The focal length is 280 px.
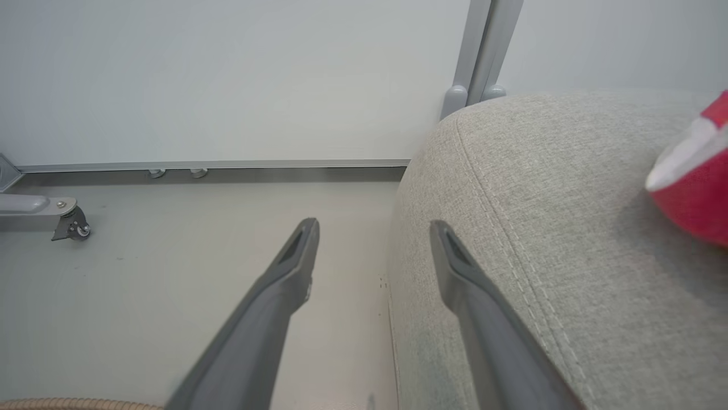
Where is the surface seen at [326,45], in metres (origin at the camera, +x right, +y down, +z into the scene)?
(-0.056, -0.237, 0.417)

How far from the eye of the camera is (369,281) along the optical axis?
0.461m

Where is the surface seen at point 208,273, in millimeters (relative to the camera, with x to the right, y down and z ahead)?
(-263, 119, 469)

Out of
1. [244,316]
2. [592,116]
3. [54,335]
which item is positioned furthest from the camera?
[54,335]

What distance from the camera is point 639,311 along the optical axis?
10.0 cm

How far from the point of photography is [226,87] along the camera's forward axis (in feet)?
1.494

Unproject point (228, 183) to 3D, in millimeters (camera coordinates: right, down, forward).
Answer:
(-303, -44, 624)

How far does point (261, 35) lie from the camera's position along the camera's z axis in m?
0.404

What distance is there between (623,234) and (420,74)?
40.0cm

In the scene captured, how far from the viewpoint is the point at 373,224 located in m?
0.544

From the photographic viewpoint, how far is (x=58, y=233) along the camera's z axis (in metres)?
0.471

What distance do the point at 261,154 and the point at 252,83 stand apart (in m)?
0.140

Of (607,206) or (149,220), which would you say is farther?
(149,220)

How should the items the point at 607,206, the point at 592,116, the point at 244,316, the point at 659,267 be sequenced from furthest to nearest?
the point at 592,116 → the point at 607,206 → the point at 659,267 → the point at 244,316

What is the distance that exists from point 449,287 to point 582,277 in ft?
0.231

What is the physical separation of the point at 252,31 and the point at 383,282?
0.431 meters

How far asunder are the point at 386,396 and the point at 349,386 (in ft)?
0.159

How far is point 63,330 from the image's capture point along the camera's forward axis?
39.8 centimetres

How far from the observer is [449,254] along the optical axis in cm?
9.2

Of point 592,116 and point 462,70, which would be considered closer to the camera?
point 592,116

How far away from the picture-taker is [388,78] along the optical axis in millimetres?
455

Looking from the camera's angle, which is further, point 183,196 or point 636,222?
point 183,196

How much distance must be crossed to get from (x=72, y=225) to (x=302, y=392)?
20.16 inches
